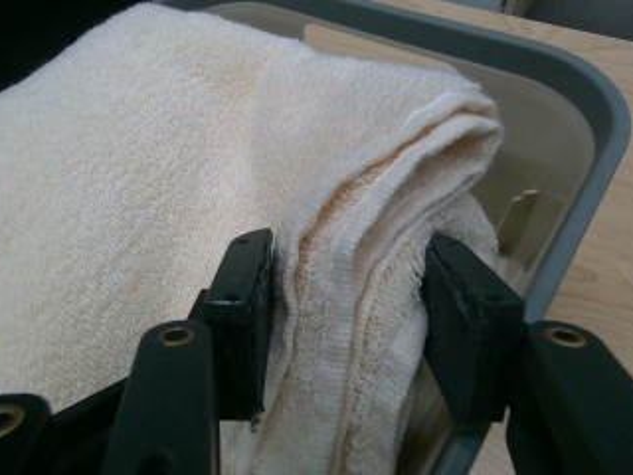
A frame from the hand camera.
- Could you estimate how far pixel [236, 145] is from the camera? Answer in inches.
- 4.3 in from the camera.
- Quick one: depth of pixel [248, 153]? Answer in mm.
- It's 105 mm away.
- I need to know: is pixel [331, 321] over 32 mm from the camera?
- yes
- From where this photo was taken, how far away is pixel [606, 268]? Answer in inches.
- 7.6 in or so.
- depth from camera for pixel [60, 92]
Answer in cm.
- Close to 13.0 cm.
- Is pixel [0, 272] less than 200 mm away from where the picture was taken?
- yes
